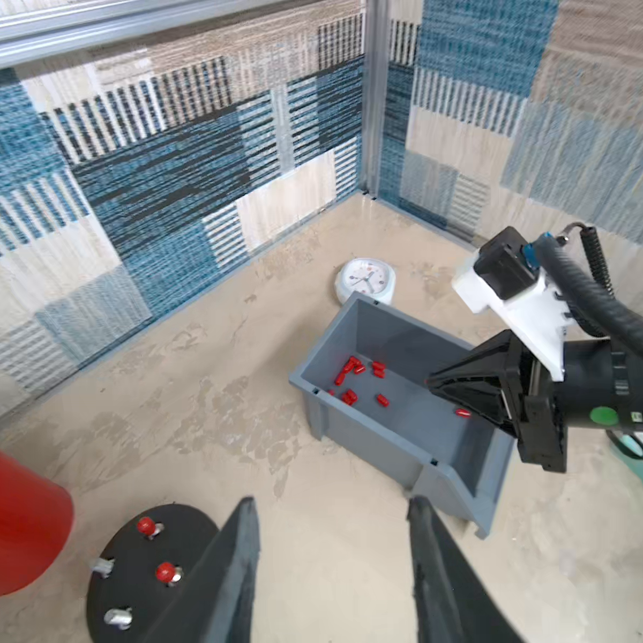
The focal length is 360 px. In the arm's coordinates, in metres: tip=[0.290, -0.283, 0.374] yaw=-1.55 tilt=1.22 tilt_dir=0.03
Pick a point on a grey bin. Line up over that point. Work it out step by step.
Grey bin: pixel (419, 461)
Where the gripper would land: (343, 631)
Gap right in the picture ~ 0.074 m
Gap up in the picture ~ 0.112 m
Picture right, in the arm's axes = (cos(yaw), sin(yaw)) = (cos(-1.55), sin(-1.55)) = (0.021, -1.000)
Picture up, in the arm's axes = (-sin(yaw), cos(yaw)) = (1.000, 0.021)
Move = gap right * picture right + gap up * picture up = 0.074 * (0.021, -1.000) + 0.112 * (1.000, 0.021) = (0.114, -0.072) m
Goal = tip + move = (0.290, -0.283) + (0.114, -0.072) = (0.404, -0.355) m
Distance to move = sqrt(0.114**2 + (-0.072)**2) = 0.135 m
Lined up to begin with (within 0.02 m)? 0.135 >= 0.02, so no
